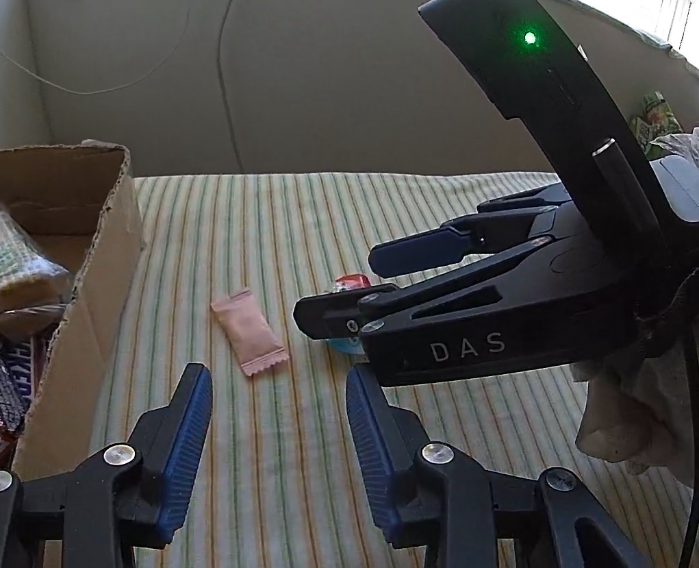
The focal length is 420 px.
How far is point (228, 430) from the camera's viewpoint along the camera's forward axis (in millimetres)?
163

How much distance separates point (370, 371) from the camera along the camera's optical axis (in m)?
0.115

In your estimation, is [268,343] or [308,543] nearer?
[308,543]

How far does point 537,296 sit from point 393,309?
0.160ft

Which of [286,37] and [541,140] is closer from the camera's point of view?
[541,140]

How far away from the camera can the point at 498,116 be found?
2.268ft

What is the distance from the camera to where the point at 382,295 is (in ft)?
0.477

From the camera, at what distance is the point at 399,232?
27.5 centimetres

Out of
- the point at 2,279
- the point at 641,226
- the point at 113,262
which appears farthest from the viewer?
the point at 113,262

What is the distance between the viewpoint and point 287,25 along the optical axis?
1.650ft

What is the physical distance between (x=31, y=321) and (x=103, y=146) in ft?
0.340

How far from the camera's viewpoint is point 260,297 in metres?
0.217

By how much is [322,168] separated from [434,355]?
2.000ft

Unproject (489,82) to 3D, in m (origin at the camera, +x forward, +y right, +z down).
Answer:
(0.095, 0.037, -0.050)

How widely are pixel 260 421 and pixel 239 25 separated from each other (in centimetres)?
53.3

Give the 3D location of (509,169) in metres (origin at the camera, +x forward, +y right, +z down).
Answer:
(0.779, 0.327, -0.221)

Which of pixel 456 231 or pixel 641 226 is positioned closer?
pixel 641 226

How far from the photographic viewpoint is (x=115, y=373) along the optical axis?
16.9 cm

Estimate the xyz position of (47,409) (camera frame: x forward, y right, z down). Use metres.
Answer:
(0.097, -0.088, 0.039)

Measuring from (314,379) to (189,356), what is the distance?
0.059m

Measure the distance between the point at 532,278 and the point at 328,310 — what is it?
0.088m

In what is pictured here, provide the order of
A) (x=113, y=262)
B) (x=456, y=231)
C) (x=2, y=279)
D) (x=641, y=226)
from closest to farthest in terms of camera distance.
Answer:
(x=641, y=226), (x=2, y=279), (x=113, y=262), (x=456, y=231)

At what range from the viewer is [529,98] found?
0.301ft
